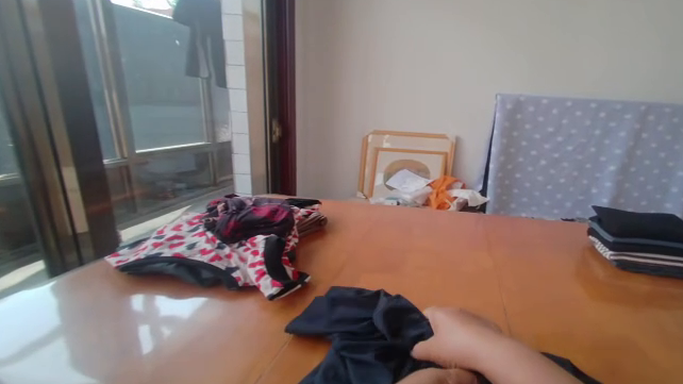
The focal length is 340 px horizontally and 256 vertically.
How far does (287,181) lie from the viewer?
1.817 metres

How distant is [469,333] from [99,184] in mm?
943

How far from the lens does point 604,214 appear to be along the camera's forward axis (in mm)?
681

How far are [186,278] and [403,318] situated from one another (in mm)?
392

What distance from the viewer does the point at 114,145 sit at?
286.2 centimetres

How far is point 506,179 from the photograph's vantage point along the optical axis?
1429mm

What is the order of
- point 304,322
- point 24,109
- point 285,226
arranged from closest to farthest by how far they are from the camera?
point 304,322 → point 285,226 → point 24,109

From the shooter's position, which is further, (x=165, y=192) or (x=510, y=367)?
(x=165, y=192)

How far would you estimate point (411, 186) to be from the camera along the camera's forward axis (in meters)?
1.610

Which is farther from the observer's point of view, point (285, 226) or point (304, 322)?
point (285, 226)

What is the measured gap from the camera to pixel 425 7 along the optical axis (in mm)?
1459

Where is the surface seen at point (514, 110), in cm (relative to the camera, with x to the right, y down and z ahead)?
(73.1, -45.7, 128.5)

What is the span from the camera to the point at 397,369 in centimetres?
40.4

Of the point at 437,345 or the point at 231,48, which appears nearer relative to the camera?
the point at 437,345

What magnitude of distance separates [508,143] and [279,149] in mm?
1077

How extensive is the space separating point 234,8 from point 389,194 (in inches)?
48.68

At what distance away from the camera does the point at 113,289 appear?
714 millimetres

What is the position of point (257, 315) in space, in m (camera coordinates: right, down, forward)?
(-0.118, 0.246, 0.579)

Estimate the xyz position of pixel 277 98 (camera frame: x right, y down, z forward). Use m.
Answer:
(-0.268, -0.563, 1.576)

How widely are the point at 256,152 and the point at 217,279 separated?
1246 millimetres

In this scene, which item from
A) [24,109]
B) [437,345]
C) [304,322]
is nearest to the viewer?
[437,345]

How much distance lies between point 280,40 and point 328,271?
1334 millimetres

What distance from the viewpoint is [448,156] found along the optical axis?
5.467 ft
